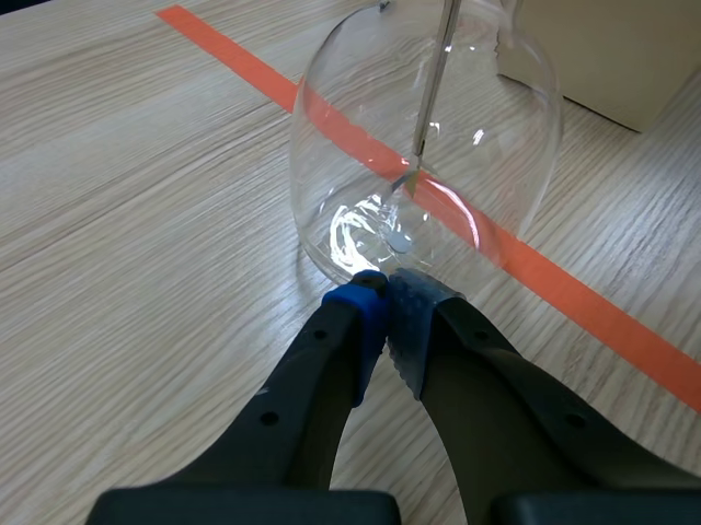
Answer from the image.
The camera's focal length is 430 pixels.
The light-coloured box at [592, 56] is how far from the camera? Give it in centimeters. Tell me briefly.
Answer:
23.6 cm or so.
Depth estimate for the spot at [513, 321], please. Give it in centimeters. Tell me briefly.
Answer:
The spot at [513, 321] sits about 17.3 cm away.
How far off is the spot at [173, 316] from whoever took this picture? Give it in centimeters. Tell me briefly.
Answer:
It's roughly 16.9 cm from the lens.
